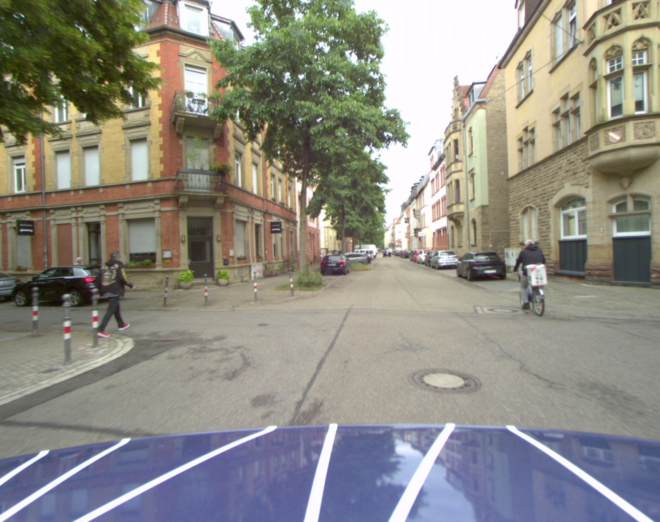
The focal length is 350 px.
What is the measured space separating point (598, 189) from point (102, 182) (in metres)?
21.1

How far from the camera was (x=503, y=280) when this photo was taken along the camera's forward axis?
16389mm

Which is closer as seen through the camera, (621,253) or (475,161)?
(621,253)

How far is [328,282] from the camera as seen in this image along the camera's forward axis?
19.0 meters

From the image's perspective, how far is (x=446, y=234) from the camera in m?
39.2

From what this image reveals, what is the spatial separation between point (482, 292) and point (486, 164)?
15452 millimetres

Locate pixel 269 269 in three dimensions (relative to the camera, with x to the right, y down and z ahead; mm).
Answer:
(-3925, 548, 22532)

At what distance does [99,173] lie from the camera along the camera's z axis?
671 inches

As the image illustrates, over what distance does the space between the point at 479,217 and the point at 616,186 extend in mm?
14663

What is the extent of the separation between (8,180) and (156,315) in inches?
609

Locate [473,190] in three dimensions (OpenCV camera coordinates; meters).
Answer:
(11.69, -5.78, 27.98)

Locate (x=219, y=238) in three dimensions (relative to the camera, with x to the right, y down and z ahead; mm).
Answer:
(-5359, -1107, 16723)

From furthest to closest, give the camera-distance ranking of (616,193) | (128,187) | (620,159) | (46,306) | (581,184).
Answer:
(128,187) > (46,306) > (581,184) > (616,193) > (620,159)

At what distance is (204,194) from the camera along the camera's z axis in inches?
612

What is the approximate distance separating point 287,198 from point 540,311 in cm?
2275

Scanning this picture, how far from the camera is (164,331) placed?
26.7 ft

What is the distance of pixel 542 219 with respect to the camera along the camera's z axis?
15895mm

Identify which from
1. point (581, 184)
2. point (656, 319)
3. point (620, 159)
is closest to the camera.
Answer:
point (656, 319)

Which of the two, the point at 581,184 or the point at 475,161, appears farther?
the point at 475,161

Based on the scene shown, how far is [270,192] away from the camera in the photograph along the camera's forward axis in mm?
23418

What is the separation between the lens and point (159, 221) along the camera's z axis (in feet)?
52.4

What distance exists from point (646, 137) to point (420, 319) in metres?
9.26

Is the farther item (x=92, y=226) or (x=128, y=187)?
(x=92, y=226)
